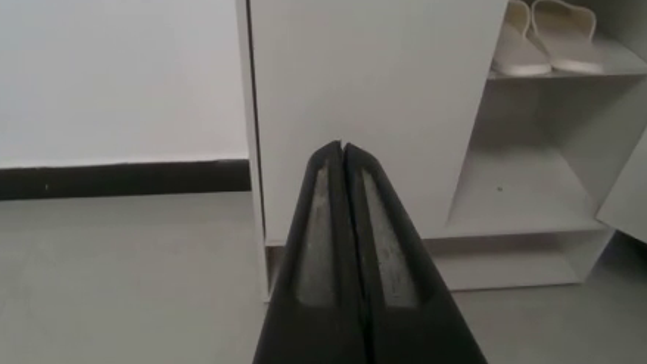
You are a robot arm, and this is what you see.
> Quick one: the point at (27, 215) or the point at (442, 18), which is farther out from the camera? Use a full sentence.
Between the point at (442, 18) and the point at (27, 215), the one lying at greater depth is the point at (27, 215).
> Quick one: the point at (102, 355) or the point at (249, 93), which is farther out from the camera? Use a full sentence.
Comparing the point at (102, 355) and the point at (249, 93), the more distant object is the point at (102, 355).
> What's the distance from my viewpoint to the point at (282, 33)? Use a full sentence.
The camera is separated from the point at (282, 33) by 0.493 m.
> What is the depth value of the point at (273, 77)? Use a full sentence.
In camera coordinates, the point at (273, 77) has a depth of 0.524 m.
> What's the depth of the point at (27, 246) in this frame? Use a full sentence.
The z-distance from the camera to the point at (27, 246) is 0.893 m.
